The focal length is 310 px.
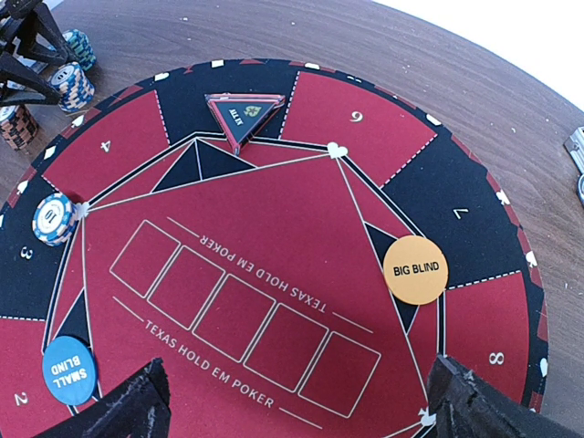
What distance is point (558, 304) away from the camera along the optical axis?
0.194 m

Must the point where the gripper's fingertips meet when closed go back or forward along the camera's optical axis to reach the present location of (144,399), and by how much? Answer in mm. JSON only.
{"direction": "back", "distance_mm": 18}

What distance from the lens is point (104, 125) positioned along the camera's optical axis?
239mm

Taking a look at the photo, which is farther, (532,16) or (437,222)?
(532,16)

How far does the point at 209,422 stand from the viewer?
0.152m

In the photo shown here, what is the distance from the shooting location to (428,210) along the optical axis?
0.220 m

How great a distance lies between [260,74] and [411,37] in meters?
0.209

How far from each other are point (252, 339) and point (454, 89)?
1.028 feet

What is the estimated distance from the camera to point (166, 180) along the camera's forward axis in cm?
21.8

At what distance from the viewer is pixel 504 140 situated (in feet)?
0.867

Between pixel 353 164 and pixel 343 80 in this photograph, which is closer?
pixel 353 164

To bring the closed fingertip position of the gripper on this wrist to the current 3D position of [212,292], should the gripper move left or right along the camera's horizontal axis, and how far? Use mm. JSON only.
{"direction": "left", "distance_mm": 55}

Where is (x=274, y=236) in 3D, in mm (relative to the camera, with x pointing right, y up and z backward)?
(-15, -13, -205)

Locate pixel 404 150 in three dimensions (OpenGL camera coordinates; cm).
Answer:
(9.0, 5.5, -24.3)

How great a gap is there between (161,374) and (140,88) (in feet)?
0.888

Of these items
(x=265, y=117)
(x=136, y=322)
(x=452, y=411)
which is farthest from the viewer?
(x=265, y=117)

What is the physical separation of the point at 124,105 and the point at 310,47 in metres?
0.200

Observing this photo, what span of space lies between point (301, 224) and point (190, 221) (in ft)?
0.252

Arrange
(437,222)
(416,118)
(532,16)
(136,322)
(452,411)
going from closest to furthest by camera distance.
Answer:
1. (452,411)
2. (136,322)
3. (437,222)
4. (416,118)
5. (532,16)

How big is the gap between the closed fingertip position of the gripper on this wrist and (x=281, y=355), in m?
0.087

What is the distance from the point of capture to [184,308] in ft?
0.592

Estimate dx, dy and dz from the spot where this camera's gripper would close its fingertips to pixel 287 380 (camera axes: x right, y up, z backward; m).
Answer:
(-0.007, -0.043, -0.074)

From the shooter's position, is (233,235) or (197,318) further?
(233,235)

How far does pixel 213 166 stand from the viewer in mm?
225

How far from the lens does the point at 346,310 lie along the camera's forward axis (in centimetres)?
18.6

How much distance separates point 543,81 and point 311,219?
45.6cm

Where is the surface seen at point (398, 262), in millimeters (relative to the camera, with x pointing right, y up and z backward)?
(68, -31, -198)
